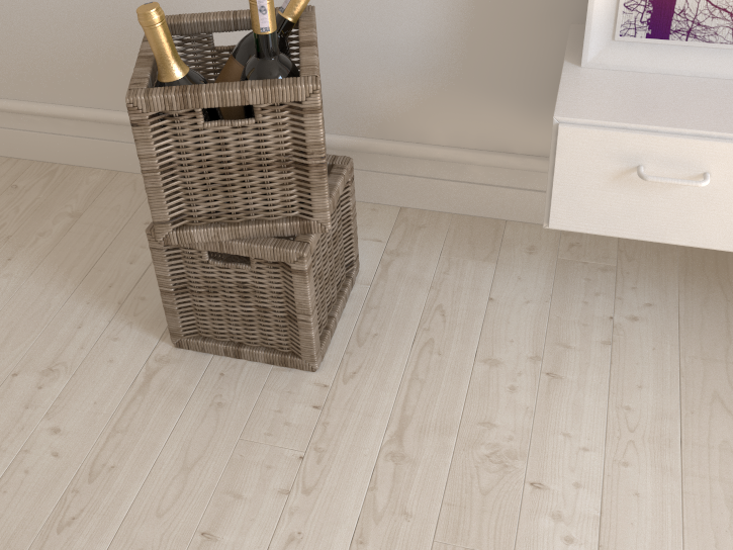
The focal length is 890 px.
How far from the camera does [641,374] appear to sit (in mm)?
1522

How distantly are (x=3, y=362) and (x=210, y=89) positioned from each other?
0.70 m

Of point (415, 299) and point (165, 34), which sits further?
point (415, 299)

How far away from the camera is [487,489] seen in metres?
1.36

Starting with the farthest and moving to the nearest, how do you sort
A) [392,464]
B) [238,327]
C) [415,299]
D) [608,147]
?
[415,299] → [238,327] → [392,464] → [608,147]

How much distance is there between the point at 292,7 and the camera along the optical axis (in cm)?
138

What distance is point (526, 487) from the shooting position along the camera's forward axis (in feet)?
4.47

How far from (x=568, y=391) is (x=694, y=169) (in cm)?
42

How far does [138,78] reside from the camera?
1.27m

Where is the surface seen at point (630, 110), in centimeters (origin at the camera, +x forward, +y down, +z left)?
(132, -24, -39)

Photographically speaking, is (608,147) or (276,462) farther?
(276,462)

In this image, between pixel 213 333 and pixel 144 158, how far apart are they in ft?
1.29

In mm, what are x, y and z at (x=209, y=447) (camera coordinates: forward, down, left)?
(1442, 271, 249)

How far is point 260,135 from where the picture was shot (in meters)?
1.30

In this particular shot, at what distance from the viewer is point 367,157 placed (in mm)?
1844

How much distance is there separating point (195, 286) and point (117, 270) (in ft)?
1.12

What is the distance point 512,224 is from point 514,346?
1.13 feet

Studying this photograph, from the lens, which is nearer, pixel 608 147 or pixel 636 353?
pixel 608 147

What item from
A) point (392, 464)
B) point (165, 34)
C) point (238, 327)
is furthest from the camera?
point (238, 327)

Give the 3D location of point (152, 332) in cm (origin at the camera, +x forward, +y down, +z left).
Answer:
(164, 10, 39)

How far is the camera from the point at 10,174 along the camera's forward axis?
2.06 metres

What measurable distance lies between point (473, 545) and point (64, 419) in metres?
0.69

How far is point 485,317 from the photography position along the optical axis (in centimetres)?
164
